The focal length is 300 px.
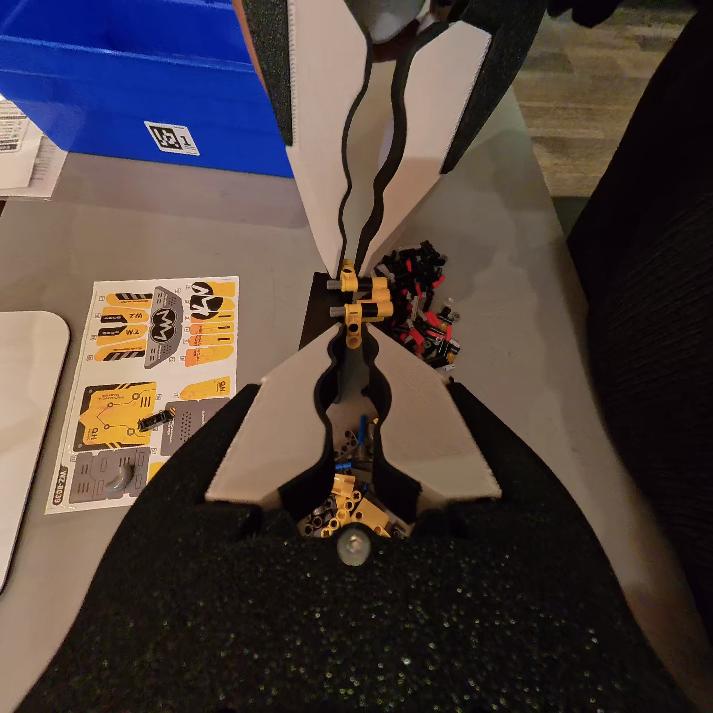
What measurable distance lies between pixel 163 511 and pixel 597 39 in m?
2.972

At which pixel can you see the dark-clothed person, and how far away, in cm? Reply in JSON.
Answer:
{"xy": [655, 308], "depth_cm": 20.4}

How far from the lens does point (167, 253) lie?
290mm

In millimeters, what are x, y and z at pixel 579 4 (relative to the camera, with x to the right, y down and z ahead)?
(160, -252, 214)

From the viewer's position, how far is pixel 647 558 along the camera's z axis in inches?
9.07

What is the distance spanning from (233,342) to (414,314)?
0.167 meters

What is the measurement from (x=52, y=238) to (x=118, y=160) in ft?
0.366

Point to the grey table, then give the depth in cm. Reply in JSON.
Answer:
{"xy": [193, 231], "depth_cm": 30.1}

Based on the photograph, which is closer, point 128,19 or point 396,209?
point 396,209

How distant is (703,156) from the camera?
0.182 meters

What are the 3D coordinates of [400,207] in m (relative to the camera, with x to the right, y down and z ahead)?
(0.019, -0.066, 0.132)

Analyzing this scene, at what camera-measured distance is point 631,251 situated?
9.11 inches

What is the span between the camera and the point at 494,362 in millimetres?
277

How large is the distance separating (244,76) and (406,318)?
9.18 inches

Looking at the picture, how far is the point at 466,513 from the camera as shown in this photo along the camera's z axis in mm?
61

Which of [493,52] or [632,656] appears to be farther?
[493,52]

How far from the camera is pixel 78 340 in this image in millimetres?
256

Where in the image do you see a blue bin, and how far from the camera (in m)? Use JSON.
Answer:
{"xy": [135, 77], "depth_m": 0.242}

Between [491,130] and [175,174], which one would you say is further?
[491,130]

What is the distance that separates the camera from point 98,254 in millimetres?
285
